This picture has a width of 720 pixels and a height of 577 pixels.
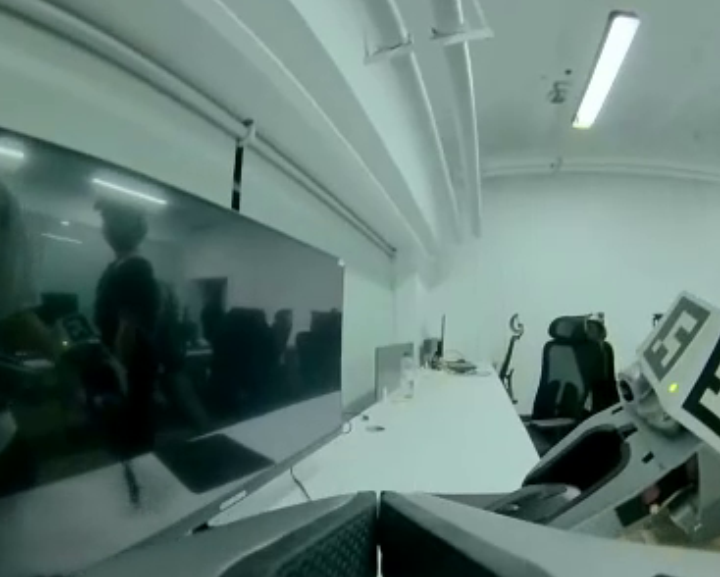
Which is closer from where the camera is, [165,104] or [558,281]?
[165,104]

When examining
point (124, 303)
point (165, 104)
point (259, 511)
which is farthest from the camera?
point (165, 104)

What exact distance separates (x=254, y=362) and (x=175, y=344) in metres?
0.12

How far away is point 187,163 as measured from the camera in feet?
2.60

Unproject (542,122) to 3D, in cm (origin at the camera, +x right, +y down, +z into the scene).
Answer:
(192.2, -187.3, 278.6)

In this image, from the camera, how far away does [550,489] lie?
16.6 centimetres

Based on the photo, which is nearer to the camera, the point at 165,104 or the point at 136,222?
the point at 136,222

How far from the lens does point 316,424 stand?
0.50 m

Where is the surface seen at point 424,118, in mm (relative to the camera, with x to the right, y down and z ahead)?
(293, -806, 1323)

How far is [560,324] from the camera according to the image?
1630 mm

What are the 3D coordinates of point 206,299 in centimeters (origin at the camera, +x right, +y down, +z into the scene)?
(-17.3, 0.8, 31.8)

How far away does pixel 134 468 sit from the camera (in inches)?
8.11

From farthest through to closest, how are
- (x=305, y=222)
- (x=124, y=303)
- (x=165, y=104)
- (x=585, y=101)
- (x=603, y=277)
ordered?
(x=603, y=277) > (x=585, y=101) > (x=305, y=222) > (x=165, y=104) > (x=124, y=303)

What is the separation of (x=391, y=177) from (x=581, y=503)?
1868mm

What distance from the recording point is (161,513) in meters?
0.21

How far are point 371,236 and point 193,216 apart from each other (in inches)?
72.92

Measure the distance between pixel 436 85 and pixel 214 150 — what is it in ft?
8.12

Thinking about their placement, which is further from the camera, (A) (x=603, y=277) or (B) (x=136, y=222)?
(A) (x=603, y=277)

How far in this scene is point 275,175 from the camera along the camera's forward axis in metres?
1.19

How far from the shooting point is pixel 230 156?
960 mm

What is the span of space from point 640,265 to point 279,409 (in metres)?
3.83

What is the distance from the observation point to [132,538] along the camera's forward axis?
0.586 ft

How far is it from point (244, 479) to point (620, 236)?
390.5 cm
